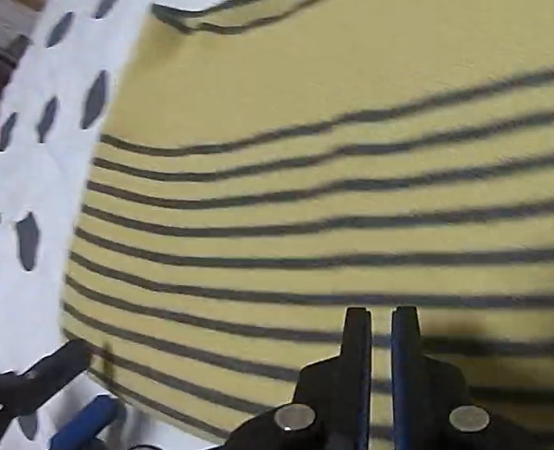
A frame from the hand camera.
range to the spot at (x=353, y=62):
0.24m
range to the spot at (x=147, y=419):
0.28m
range to the spot at (x=510, y=385):
0.15m
range to the spot at (x=435, y=92):
0.21m
range to the spot at (x=502, y=384):
0.15m
